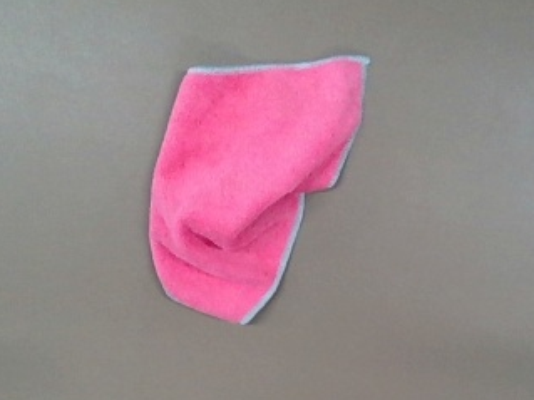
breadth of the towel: 0.13 m
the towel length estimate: 0.22 m
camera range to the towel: 0.54 m
